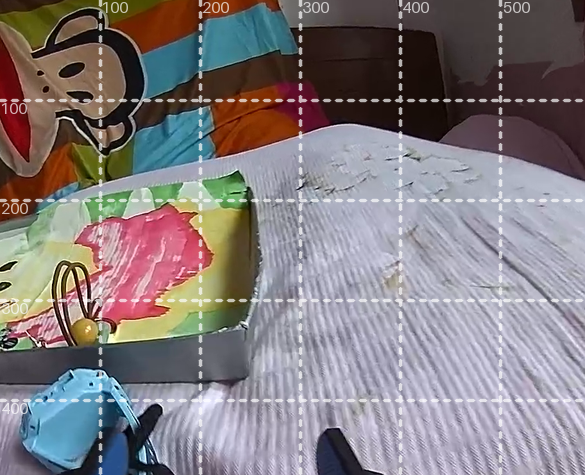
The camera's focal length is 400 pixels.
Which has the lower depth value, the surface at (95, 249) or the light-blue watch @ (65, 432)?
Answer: The light-blue watch @ (65, 432) is closer.
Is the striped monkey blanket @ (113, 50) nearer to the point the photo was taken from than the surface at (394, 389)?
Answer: No
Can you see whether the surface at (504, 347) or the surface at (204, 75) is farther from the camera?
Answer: That would be the surface at (204, 75).
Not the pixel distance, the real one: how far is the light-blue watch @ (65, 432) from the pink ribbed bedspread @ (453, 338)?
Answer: They're about 19.1 cm apart.
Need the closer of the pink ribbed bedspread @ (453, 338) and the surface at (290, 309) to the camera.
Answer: The pink ribbed bedspread @ (453, 338) sits closer.
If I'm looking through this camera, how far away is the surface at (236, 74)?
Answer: Looks like 133.9 cm.
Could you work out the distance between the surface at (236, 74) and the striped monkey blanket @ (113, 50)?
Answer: Around 48.9 cm, point to point.
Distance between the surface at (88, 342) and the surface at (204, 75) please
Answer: ~130.0 cm
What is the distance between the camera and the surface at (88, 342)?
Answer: Looks like 20.3 cm.
